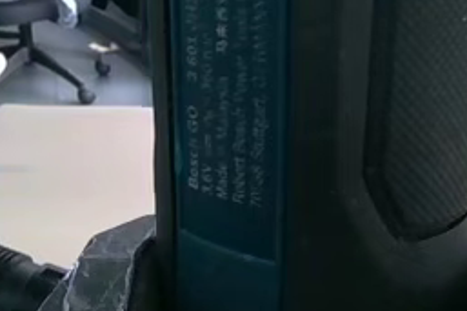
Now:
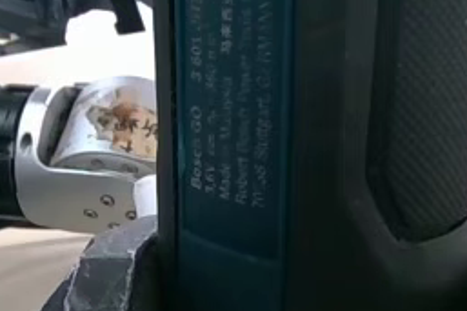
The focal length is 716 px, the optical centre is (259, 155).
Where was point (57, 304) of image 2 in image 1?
on the gripper
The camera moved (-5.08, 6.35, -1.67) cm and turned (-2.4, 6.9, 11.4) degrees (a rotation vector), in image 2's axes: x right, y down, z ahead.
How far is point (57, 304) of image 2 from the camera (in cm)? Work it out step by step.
Same point in image 1: it moves with the camera, so can't triangulate
Estimated depth ≈ 7.0 cm
